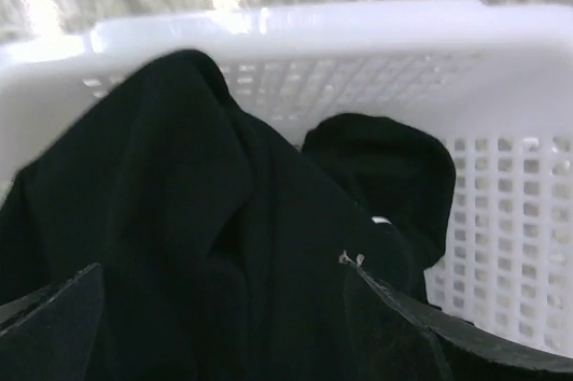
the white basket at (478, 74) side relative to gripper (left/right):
right
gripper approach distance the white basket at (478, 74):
3.3 in
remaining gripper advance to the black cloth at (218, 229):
0.7 in
